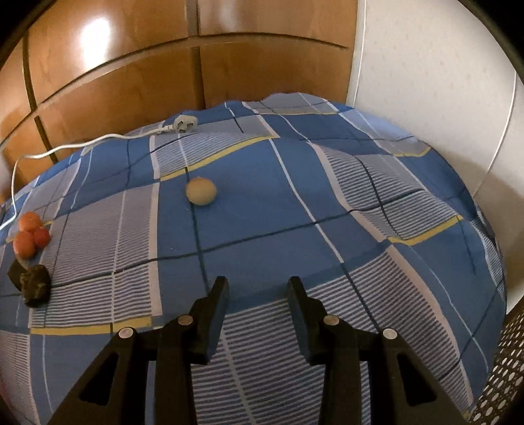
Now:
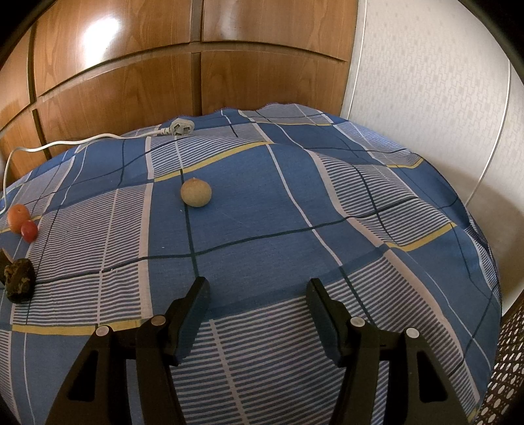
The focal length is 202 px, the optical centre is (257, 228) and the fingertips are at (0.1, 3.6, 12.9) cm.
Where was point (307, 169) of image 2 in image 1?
[311, 162]
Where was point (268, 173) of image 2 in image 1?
[272, 168]
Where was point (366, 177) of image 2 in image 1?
[370, 169]
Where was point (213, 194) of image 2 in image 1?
[218, 192]
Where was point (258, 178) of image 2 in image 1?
[262, 173]
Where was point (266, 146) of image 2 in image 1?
[269, 141]
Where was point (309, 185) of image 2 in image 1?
[313, 179]
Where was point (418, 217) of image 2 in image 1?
[423, 210]
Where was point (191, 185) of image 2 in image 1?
[195, 183]
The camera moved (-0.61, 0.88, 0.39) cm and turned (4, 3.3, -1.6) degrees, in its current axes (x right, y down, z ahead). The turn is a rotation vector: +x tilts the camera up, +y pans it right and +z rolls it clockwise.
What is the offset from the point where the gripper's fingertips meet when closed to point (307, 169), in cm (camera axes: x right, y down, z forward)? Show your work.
Match in image 1: (311, 162)
Lens distortion: small
Corrected for the turn = (311, 162) rotated by (-4, -3.3, 1.6) degrees = (299, 179)
Shift in y = 179 − 169 = 10 px
Pixels from centre = 179 − 228 = -49 px
Depth = (focal length × move down − pixels from centre × move ahead) ÷ shift = (202 × 0.88 − (-49) × 0.39) ÷ 10 = (177.76 − (-19.11)) ÷ 10 = 196.87 ÷ 10 = 19.7 cm
Right of the camera ≈ 5.2 cm
Down from the camera ≈ -6.1 cm
From the fingertips = (right, down, depth) − fingertips = (5.2, -6.1, 19.7) − (0.1, 3.6, 12.9) = (5.1, -9.7, 6.8) cm
If I closed now, would that point be between the fingertips? no
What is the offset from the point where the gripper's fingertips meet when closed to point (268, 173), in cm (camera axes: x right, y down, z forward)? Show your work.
Match in image 1: (272, 168)
Lens distortion: small
Corrected for the turn = (272, 168) rotated by (-4, -3.3, 1.6) degrees = (262, 183)
Shift in y = 183 − 173 = 10 px
Pixels from centre = 183 − 228 = -45 px
Depth = (focal length × move down − pixels from centre × move ahead) ÷ shift = (202 × 0.88 − (-45) × 0.39) ÷ 10 = (177.76 − (-17.55)) ÷ 10 = 195.31 ÷ 10 = 19.5 cm
Right of the camera = (x − centre x) × depth ÷ focal length = (268 − 257) × 19.5 ÷ 202 = 1.1 cm
Down from the camera = (y − centre y) × depth ÷ focal length = (173 − 228) × 19.5 ÷ 202 = -5.3 cm
From the fingertips = (right, down, depth) − fingertips = (1.1, -5.3, 19.5) − (0.1, 3.6, 12.9) = (1.0, -8.9, 6.6) cm
If I closed now, would that point be between the fingertips? no
